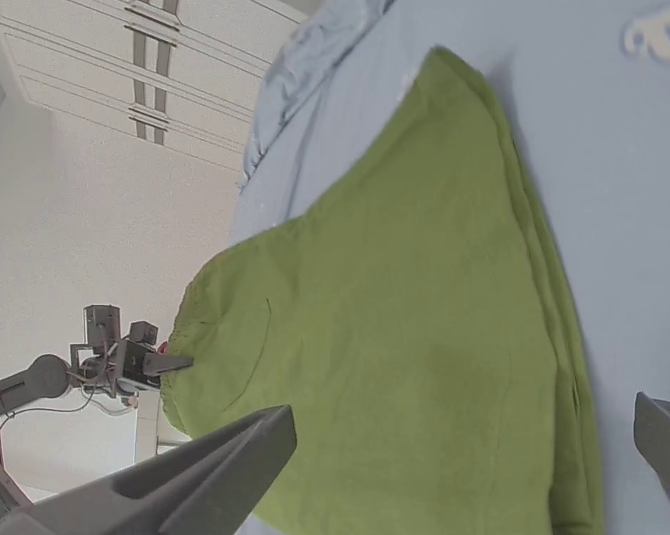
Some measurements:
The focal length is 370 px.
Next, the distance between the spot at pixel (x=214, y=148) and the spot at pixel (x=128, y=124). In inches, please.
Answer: 22.7
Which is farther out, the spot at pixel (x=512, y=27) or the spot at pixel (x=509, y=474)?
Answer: spot at pixel (x=512, y=27)
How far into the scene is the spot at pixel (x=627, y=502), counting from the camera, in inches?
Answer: 3.2
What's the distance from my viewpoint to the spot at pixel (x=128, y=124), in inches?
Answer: 84.9
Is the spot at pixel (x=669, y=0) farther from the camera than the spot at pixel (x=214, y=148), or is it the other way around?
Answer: spot at pixel (x=214, y=148)
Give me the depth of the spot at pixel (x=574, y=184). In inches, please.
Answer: 4.9
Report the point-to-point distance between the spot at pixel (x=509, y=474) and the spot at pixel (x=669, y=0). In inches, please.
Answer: 8.2
